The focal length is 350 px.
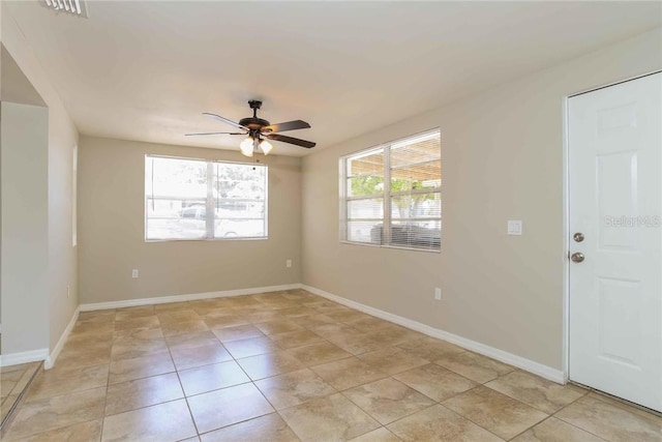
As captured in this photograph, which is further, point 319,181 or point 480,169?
point 319,181

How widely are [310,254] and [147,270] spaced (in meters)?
2.52

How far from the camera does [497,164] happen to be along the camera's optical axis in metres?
3.14

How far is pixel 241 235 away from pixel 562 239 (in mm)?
4602

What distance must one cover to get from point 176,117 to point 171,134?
84 cm

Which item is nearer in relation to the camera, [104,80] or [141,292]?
[104,80]

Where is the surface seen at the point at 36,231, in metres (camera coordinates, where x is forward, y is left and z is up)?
(2.90, 2.43, -0.09)

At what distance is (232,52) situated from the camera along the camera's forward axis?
2471 millimetres

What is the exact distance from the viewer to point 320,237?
5777mm

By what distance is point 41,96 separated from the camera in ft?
8.91

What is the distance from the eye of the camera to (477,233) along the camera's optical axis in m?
3.31

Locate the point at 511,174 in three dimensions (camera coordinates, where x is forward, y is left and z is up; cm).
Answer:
(302, -155, 40)

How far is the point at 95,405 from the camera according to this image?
2340mm

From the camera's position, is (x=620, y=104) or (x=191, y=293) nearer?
(x=620, y=104)

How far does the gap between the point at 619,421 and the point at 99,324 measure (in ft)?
16.2

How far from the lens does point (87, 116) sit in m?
3.93

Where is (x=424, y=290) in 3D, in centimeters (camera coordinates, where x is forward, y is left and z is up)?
(384, -103, -76)

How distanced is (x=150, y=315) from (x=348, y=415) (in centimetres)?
341

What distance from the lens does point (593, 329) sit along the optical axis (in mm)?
2545

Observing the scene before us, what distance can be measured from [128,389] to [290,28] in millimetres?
2745

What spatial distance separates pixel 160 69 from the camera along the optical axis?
2756 millimetres

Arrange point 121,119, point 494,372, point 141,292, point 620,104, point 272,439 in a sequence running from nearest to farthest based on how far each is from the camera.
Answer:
1. point 272,439
2. point 620,104
3. point 494,372
4. point 121,119
5. point 141,292

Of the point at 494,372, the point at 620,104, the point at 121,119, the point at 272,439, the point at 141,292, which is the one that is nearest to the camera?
the point at 272,439
